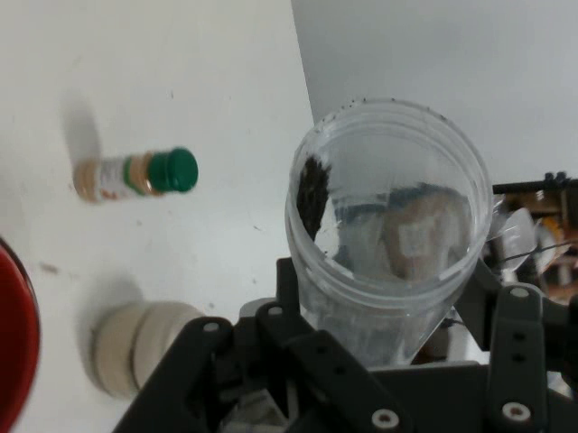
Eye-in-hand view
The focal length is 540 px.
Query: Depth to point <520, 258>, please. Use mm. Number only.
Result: 1669
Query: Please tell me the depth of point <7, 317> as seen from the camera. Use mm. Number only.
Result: 344
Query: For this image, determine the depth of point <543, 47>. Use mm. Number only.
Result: 1011
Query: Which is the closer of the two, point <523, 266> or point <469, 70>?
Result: point <469, 70>
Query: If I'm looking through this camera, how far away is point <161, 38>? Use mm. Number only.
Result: 567
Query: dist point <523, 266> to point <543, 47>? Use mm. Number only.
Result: 941
